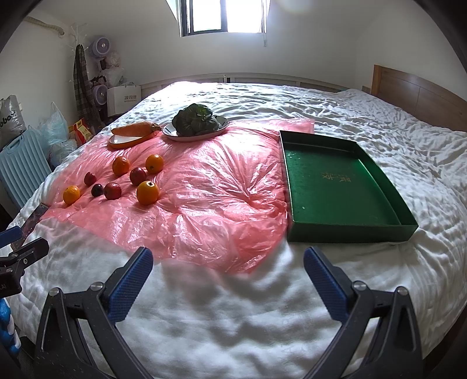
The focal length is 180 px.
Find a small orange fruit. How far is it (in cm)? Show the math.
Pixel: (148, 190)
Opposite edges: (147, 180), (147, 205)
Apparent span = 205 - 180 = 25 px
Physical span ≈ 3.8 cm
Depth = focal length × physical span / apparent span = 180 × 3.8 / 25 = 27.4 cm
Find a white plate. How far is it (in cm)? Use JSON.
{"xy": [167, 128], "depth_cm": 50.8}
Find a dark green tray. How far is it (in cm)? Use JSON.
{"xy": [341, 198], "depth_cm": 25.8}
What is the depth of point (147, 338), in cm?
11.1
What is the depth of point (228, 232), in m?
0.198
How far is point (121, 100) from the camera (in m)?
1.566
